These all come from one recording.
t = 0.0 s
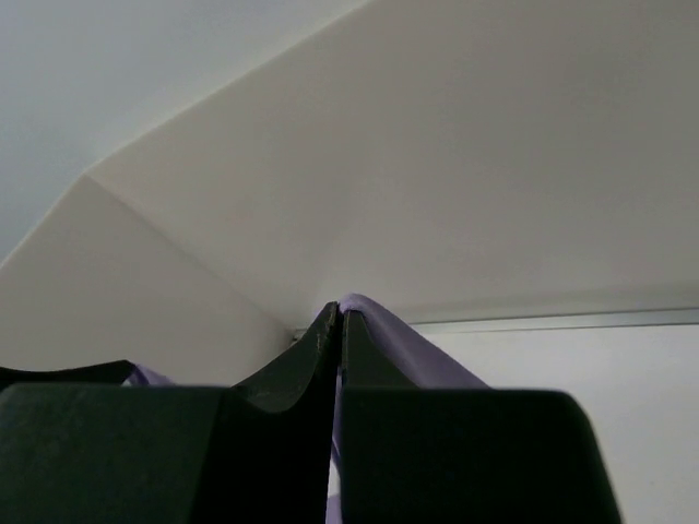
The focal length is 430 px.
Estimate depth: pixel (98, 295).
28.0in.
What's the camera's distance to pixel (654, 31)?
12.8in.
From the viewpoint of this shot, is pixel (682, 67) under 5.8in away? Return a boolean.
False
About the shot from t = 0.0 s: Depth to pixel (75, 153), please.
27.9in.
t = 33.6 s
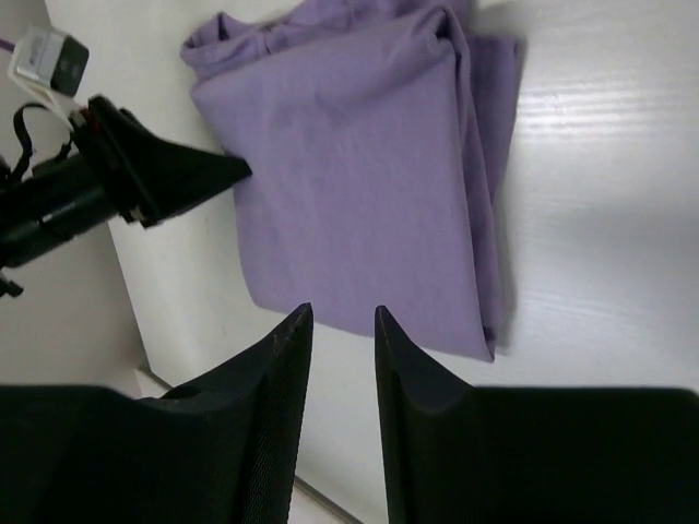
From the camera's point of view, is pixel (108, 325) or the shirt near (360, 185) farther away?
Pixel (108, 325).
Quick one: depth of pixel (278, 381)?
3.4in.
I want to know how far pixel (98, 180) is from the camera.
12.3in.
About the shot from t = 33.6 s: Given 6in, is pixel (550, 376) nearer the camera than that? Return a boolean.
False
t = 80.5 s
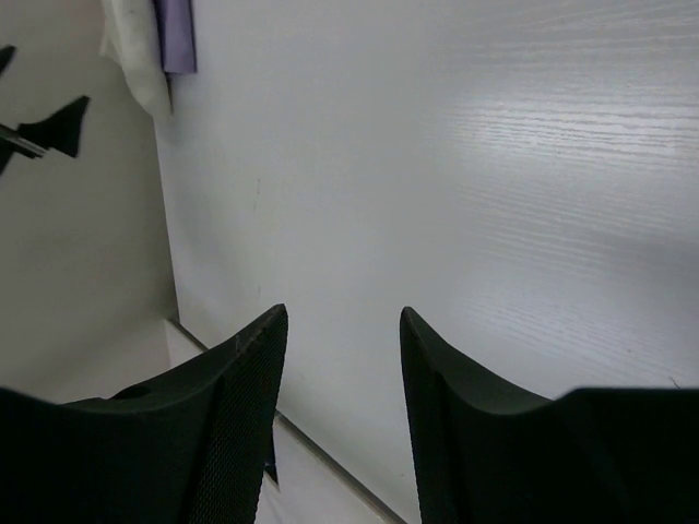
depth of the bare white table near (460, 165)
11.3in.
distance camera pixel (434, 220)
12.3in.
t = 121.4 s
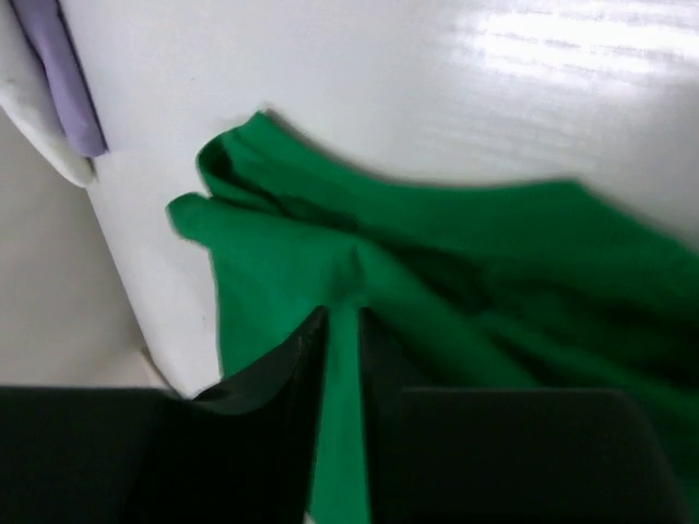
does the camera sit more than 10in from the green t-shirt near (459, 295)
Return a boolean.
False
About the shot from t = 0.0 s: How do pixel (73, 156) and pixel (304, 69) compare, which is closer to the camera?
Pixel (304, 69).
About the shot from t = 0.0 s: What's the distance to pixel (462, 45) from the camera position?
14.6in.
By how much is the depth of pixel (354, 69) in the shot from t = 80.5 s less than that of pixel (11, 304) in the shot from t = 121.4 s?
10.7in.
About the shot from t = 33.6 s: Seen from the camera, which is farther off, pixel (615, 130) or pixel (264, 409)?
Pixel (615, 130).
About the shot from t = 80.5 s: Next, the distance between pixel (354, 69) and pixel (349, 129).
1.8in.
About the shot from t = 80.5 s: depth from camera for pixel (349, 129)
14.1in.
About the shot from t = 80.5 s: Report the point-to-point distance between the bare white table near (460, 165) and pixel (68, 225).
26.6in.
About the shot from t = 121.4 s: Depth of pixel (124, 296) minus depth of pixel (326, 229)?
22.4in.
